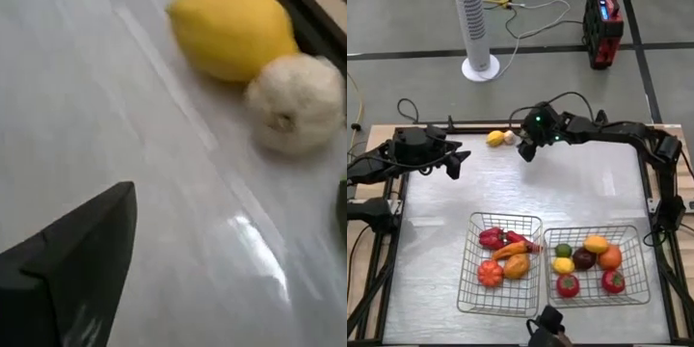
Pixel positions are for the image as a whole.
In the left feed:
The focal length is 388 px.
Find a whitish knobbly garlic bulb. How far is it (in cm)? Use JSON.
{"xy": [298, 104], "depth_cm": 18.2}
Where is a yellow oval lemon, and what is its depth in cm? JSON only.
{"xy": [232, 27], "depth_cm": 20.0}
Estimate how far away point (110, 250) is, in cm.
8.5
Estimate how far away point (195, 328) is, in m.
0.182
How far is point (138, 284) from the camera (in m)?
0.193
